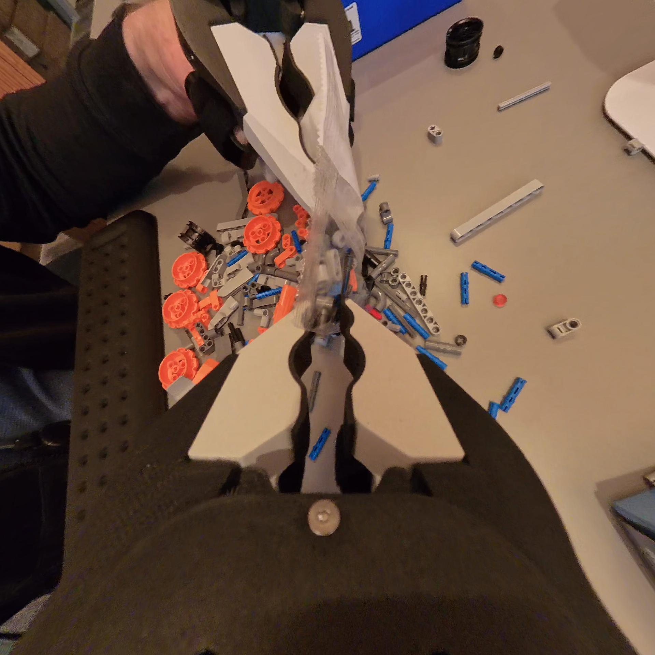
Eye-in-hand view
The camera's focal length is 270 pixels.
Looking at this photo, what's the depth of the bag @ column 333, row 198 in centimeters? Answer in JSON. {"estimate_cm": 11.1}
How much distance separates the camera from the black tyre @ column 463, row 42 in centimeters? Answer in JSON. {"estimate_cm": 24.1}
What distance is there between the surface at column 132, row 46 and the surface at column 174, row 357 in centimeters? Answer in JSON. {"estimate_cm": 25.1}
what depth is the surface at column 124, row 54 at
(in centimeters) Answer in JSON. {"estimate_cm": 22.0}
